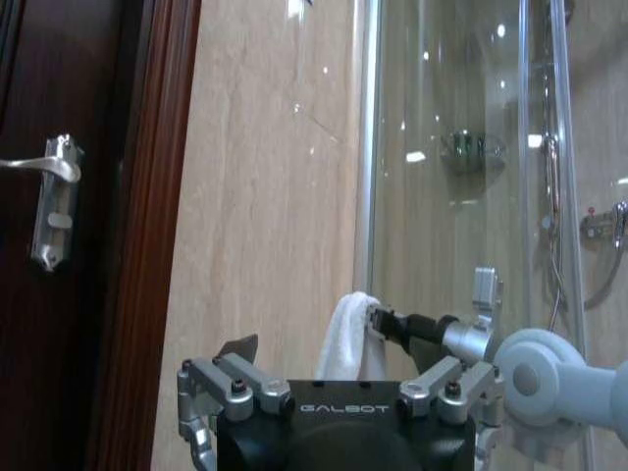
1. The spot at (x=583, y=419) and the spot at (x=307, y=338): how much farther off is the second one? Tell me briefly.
Just about 401 mm.
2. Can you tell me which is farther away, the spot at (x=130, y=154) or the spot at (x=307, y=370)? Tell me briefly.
The spot at (x=307, y=370), by depth.
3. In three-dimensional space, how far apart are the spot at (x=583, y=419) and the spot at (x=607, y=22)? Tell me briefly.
approx 1539 mm
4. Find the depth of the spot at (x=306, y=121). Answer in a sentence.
I'd say 727 mm.
